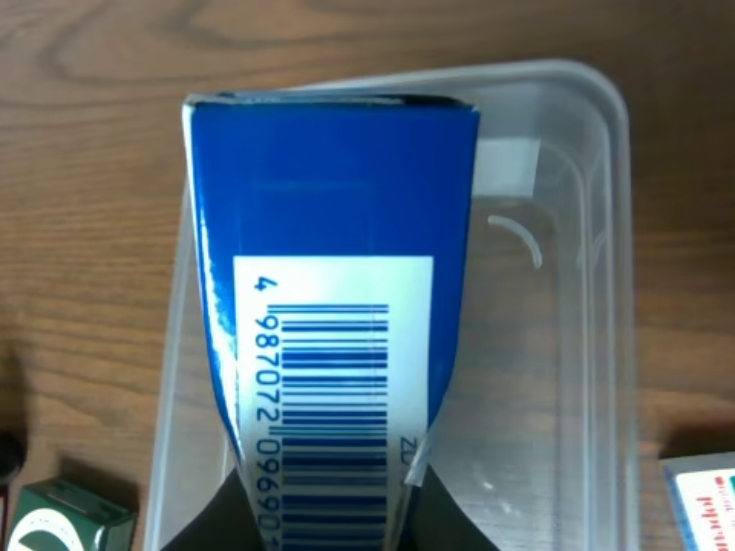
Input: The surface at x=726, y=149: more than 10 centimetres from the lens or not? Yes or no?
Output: yes
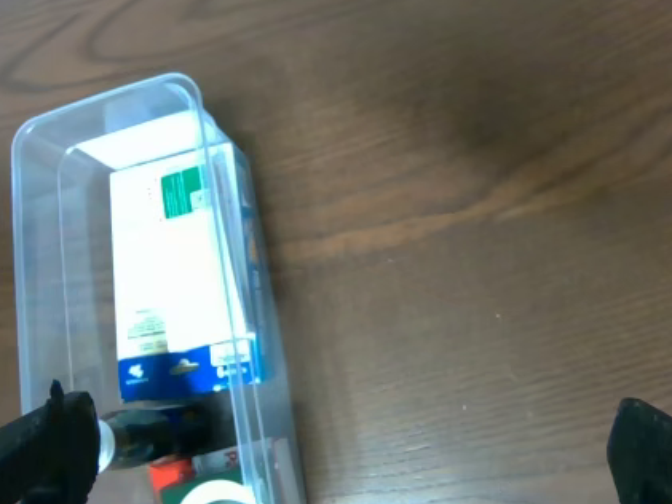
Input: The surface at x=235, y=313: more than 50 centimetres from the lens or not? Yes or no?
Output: no
